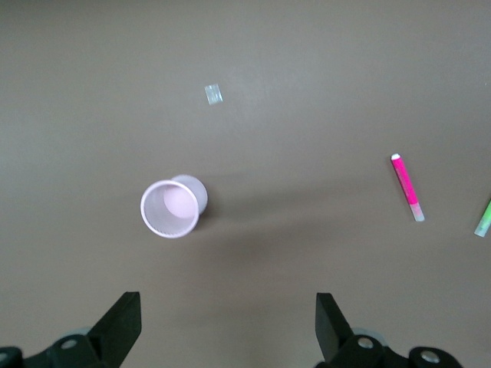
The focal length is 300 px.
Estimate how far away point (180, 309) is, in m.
0.586
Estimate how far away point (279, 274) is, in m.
0.568
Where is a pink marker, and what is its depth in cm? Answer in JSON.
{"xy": [406, 186], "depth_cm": 52.7}
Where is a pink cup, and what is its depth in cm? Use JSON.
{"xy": [173, 208], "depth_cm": 54.2}
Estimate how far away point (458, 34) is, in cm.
48.7
